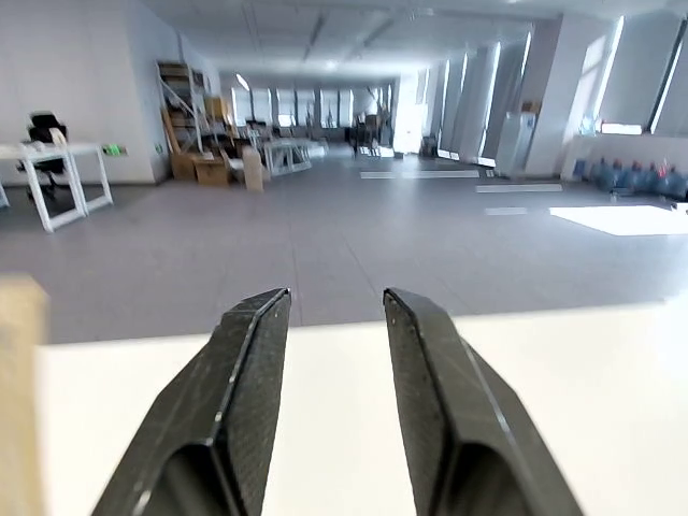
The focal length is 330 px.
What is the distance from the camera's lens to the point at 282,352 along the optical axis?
0.086m

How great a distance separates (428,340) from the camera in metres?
0.067

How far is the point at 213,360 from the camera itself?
2.53 inches

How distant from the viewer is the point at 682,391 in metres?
0.367

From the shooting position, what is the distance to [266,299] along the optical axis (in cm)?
8.3

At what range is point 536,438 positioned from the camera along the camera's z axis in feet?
0.185

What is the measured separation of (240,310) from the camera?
0.253 ft

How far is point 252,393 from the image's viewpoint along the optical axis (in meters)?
0.064
